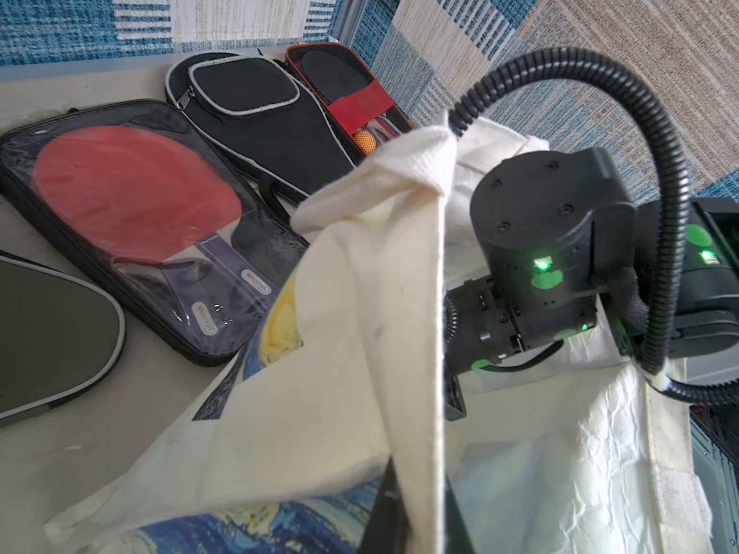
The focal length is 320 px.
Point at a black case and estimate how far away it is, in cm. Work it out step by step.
Pixel: (262, 240)
Opposite edges: (89, 276), (202, 135)
Apparent size = √((202 − 89)² + (276 − 135)²) = 181 px
Actual size ≈ 19.0 cm
Distance from the camera = focal length × actual size / apparent size = 320 × 19.0 / 181 = 33.6 cm
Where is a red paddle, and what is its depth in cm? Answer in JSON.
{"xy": [124, 184], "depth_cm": 31.8}
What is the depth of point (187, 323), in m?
0.30
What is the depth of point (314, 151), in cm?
46.5
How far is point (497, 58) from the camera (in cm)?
60.3
